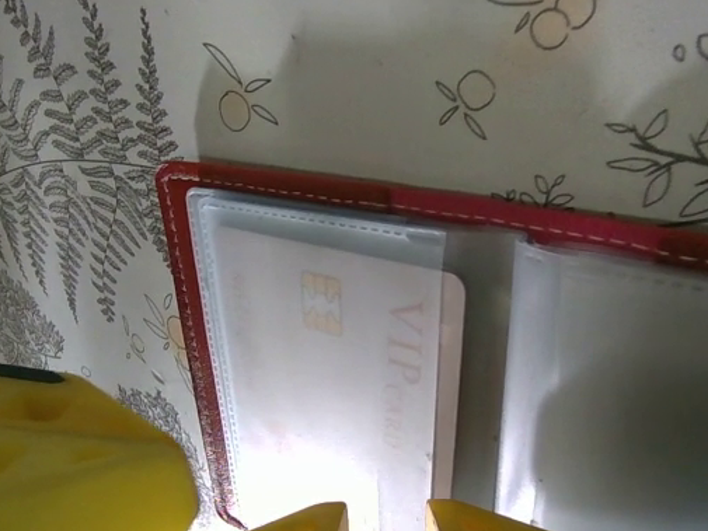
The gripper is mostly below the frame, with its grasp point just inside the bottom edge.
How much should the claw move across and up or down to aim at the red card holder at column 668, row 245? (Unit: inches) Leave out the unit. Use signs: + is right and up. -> [1.4, 2.0]
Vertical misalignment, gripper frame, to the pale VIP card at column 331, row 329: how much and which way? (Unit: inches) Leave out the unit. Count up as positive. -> 1.1
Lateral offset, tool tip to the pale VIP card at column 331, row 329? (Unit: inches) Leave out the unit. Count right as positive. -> -0.4
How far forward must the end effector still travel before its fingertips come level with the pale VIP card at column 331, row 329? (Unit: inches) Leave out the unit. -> 0.8
